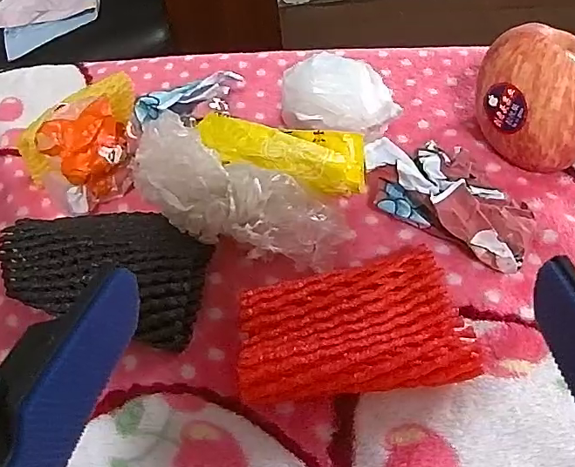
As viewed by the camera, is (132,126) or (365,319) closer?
(365,319)

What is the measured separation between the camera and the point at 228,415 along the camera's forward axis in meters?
0.212

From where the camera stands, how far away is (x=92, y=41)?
78.0 centimetres

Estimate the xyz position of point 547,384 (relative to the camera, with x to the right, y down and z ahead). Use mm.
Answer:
(103, 67, 198)

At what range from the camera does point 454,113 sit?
1.027 ft

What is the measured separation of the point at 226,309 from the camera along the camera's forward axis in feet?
0.813

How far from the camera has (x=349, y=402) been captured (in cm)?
21.0

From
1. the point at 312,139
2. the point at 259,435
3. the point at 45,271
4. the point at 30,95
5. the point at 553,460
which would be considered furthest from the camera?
the point at 30,95

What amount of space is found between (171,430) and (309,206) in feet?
0.380

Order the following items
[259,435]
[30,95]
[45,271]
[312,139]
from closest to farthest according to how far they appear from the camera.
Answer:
1. [259,435]
2. [45,271]
3. [312,139]
4. [30,95]

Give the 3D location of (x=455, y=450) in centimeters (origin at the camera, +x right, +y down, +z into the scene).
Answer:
(6.1, 8.6, 18.8)

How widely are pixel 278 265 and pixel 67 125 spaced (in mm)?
129

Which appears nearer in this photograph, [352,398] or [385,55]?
[352,398]

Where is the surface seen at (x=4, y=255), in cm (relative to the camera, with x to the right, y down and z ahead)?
(-13.5, 1.7, 23.3)

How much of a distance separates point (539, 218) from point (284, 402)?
0.150 m

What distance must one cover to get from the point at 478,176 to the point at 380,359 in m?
0.113

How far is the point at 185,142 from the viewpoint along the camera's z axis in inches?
8.75

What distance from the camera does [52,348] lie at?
0.087 metres

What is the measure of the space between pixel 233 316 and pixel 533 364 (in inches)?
5.23

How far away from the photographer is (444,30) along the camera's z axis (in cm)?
134.5

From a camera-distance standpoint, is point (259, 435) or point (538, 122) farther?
point (538, 122)

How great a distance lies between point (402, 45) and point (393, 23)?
12.8 centimetres

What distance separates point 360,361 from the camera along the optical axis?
0.195 metres
